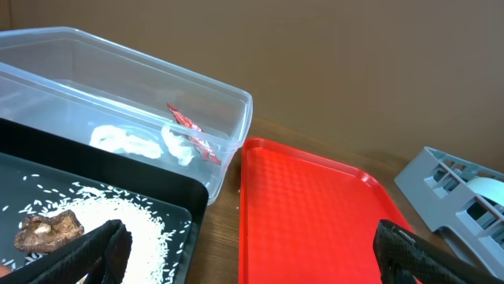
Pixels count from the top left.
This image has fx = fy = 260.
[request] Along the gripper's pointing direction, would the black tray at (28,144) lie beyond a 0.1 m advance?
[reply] Yes.
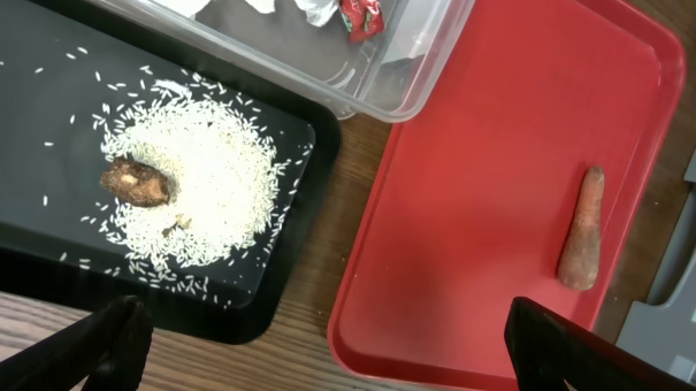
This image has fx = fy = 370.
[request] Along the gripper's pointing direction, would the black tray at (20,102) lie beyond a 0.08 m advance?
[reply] Yes.
